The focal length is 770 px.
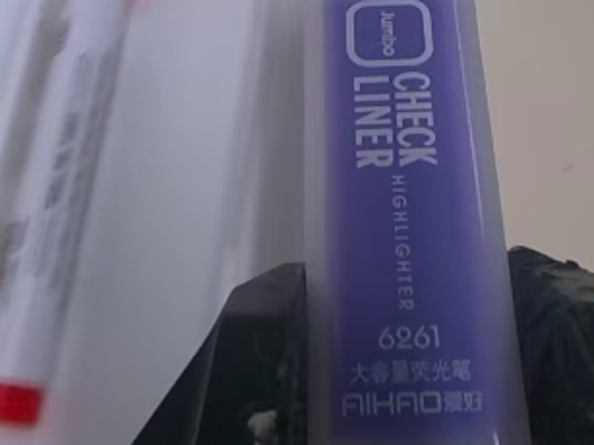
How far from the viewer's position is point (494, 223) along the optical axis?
0.088m

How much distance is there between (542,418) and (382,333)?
0.74 inches

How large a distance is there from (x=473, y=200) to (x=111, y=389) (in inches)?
3.57

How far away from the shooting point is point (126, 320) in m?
0.154

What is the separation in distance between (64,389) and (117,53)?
0.072 meters

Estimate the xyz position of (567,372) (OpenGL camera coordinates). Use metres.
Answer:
(0.026, -0.014, -0.071)

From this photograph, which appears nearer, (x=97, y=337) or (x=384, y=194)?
(x=384, y=194)

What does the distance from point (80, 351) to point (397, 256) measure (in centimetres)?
8.8

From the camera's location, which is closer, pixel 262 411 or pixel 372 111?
pixel 262 411

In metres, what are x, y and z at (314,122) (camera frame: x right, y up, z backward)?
(0.002, 0.013, -0.097)

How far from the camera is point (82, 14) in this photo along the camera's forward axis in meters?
0.166

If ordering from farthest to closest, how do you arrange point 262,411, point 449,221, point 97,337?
point 97,337 → point 449,221 → point 262,411

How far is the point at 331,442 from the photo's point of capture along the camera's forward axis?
0.080 m

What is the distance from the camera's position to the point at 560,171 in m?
0.162

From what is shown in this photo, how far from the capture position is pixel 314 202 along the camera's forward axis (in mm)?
93

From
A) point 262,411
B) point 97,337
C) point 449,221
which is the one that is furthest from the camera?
point 97,337

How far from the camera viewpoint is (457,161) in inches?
3.53

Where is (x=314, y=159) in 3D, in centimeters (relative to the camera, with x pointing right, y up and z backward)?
(0.2, 0.8, -9.5)

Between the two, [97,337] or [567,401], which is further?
[97,337]

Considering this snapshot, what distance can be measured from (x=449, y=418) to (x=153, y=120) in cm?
10.8

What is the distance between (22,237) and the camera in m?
0.153

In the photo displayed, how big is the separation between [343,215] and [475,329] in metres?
0.020

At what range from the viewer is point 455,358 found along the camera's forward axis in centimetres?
8.1
